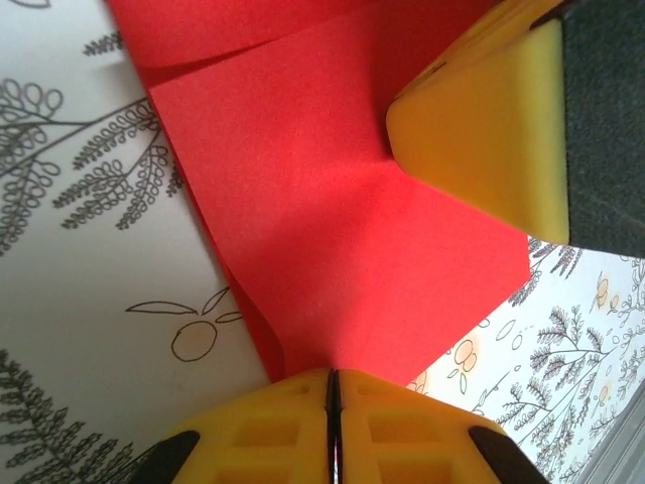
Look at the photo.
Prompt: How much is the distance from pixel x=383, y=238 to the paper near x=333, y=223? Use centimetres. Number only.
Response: 1.5

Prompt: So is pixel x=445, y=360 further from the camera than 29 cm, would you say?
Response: No.

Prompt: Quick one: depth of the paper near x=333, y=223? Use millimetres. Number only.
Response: 85

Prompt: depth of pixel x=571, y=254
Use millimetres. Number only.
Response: 156

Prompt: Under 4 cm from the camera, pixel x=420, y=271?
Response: No.

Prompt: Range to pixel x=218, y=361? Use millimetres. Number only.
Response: 78

